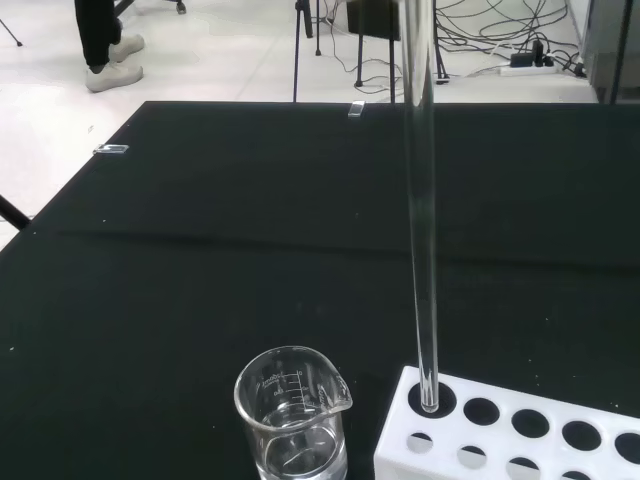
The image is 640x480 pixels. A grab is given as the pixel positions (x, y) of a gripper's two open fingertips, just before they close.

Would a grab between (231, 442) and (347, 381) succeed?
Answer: Yes

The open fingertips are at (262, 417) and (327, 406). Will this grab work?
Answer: No

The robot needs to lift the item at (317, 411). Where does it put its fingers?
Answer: [[227, 428], [360, 395]]

